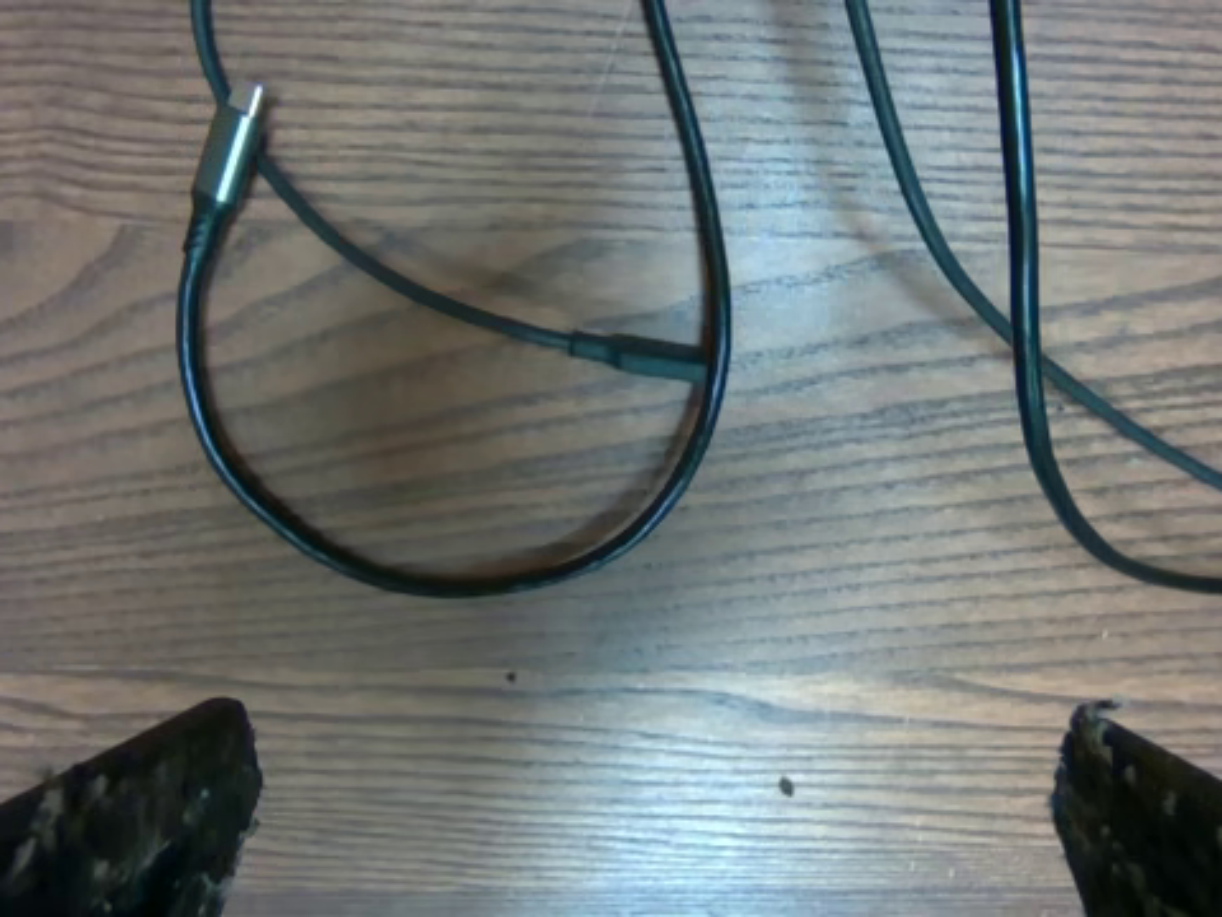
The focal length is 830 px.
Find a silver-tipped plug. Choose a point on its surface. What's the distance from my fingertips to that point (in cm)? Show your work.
Where the fingertips would meet: at (658, 753), depth ≈ 9.5 cm
Silver-tipped plug: at (238, 123), depth ≈ 18.9 cm
Ahead = object depth − fingertip depth = 18.9 − 9.5 = 9.4 cm
Right of the fingertips ≈ -9.8 cm
Down from the fingertips ≈ -11.1 cm
Straight-line distance = √(ahead² + right² + down²) = √(9.4² + (-9.8)² + (-11.1)²) = 17.5 cm
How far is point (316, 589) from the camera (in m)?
0.23
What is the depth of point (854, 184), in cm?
20.9
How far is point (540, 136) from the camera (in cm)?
20.4
